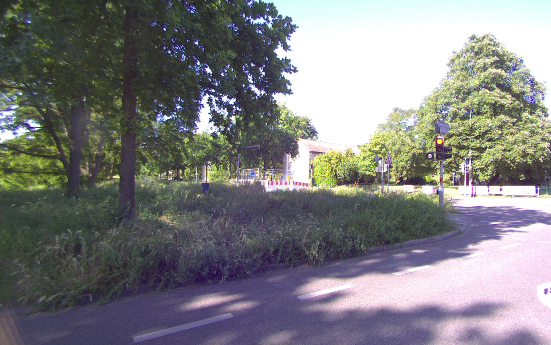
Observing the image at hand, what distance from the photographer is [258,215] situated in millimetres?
7132

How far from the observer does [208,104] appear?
7542mm

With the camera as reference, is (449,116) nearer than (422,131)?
Yes

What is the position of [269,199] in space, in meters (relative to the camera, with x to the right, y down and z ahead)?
(-0.23, 0.75, 8.69)

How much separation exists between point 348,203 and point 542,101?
3899cm

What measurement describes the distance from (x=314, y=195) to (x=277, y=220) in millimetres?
2719

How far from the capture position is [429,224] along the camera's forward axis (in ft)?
25.5

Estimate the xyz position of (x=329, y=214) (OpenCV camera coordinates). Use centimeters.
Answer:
(132, 98, 717)

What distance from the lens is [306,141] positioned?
202ft

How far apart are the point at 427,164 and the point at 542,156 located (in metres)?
10.2

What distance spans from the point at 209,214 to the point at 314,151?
176 ft

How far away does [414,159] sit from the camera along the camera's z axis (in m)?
32.4

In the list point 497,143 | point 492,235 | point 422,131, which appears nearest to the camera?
point 492,235

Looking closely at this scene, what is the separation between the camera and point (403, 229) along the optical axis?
727 centimetres

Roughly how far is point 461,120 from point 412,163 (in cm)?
625

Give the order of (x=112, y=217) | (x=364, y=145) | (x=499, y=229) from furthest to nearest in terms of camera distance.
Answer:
(x=364, y=145)
(x=499, y=229)
(x=112, y=217)

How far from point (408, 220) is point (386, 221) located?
1094mm

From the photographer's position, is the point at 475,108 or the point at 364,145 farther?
the point at 364,145

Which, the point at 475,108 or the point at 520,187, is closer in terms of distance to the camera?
the point at 520,187

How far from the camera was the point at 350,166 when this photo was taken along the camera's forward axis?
45.3 m

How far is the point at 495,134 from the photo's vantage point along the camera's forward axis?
1053 inches

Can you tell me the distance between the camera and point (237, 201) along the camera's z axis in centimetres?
798

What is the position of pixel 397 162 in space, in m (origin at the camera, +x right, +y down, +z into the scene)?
(14.04, -1.37, 32.96)
